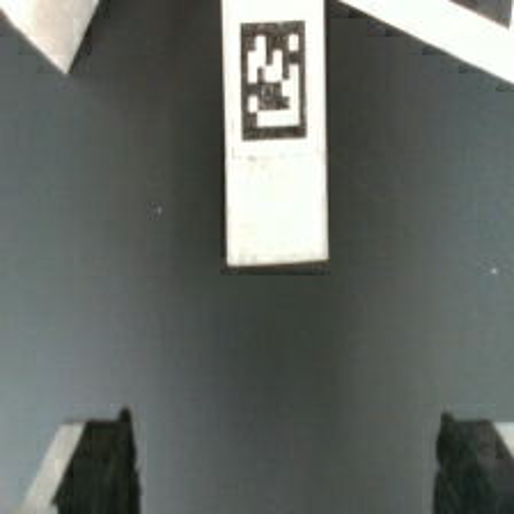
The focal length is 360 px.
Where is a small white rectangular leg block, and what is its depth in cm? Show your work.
Location: (274, 51)
Edges: (226, 133), (325, 131)
Span in pixels = √((325 − 226)² + (133 − 131)²) = 99 px
True span ≈ 3.0 cm
Depth = focal length × true span ÷ span in pixels = 360 × 3.0 ÷ 99 = 10.9 cm
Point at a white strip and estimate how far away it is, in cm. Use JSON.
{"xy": [450, 28], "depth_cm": 14.2}
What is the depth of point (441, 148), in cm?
14.1
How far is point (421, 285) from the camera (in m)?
0.14
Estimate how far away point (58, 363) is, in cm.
13.7
